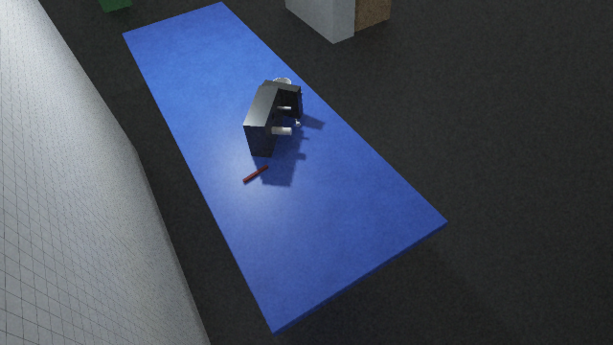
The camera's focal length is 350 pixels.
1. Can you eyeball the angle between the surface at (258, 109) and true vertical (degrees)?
90
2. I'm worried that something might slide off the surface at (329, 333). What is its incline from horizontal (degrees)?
0
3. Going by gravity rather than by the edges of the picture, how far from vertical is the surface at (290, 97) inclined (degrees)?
0
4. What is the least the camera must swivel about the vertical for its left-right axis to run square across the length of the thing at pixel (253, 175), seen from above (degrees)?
55
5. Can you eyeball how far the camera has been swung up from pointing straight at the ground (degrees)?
39
